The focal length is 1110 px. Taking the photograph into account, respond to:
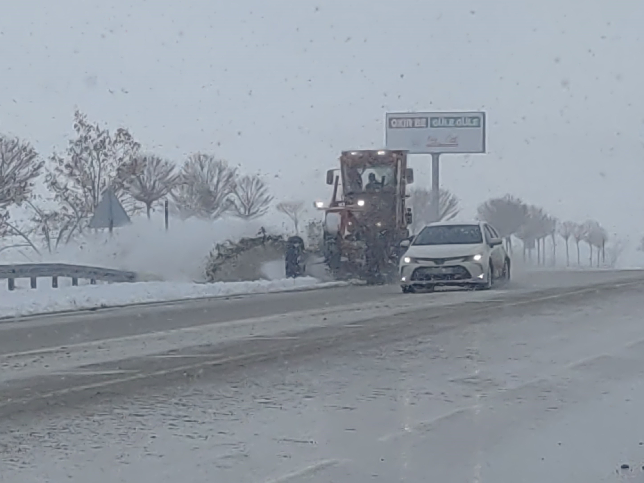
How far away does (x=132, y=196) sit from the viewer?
54663 millimetres

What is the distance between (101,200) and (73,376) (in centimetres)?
1989

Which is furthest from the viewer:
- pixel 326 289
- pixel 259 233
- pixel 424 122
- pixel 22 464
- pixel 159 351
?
pixel 424 122

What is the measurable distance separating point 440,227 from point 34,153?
31248 millimetres

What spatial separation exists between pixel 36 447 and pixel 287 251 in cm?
2249

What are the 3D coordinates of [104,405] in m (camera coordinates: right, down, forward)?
(-1.75, 1.32, 8.90)

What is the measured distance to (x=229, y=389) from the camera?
9789mm

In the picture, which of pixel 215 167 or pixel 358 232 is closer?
pixel 358 232

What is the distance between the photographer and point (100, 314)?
19014 millimetres

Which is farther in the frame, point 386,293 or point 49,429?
point 386,293

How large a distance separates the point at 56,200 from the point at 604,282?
1239 inches

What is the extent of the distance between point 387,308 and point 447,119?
49.8 meters

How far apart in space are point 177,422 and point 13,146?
45.4 meters

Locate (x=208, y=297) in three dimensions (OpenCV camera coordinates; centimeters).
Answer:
(-245, 120, 2391)

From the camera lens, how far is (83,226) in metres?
50.7

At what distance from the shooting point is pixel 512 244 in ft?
161

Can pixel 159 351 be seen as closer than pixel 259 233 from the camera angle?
Yes

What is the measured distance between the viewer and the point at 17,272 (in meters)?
25.0

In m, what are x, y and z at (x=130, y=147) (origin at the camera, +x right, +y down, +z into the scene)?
(-8.58, -4.21, 49.34)

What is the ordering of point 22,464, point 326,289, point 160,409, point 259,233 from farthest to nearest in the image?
point 259,233
point 326,289
point 160,409
point 22,464

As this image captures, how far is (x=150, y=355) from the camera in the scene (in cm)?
1236

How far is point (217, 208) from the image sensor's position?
63.3 meters

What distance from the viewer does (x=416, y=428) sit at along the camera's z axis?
7.97 m
